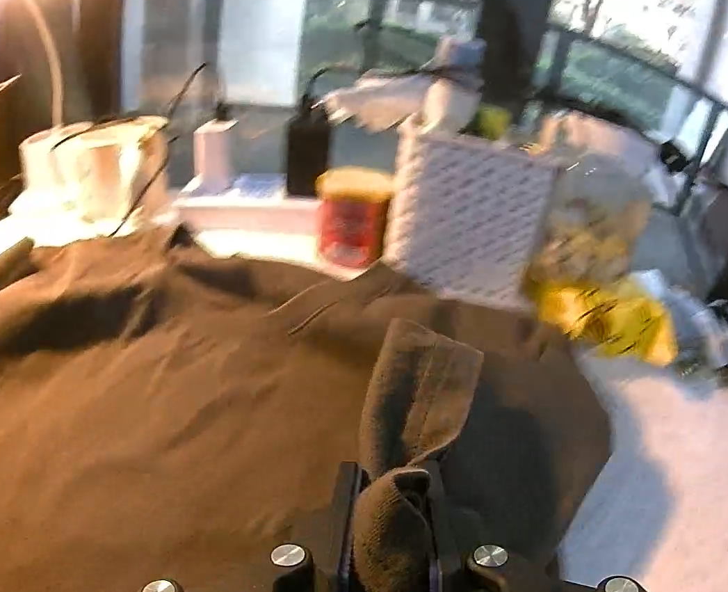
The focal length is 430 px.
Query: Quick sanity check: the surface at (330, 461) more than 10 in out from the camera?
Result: no
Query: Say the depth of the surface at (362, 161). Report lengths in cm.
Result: 34.4
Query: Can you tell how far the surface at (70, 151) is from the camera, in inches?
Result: 12.4
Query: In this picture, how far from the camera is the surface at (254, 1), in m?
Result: 1.226
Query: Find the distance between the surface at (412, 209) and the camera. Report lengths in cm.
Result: 26.1
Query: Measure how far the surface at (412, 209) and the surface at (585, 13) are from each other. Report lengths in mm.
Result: 1856
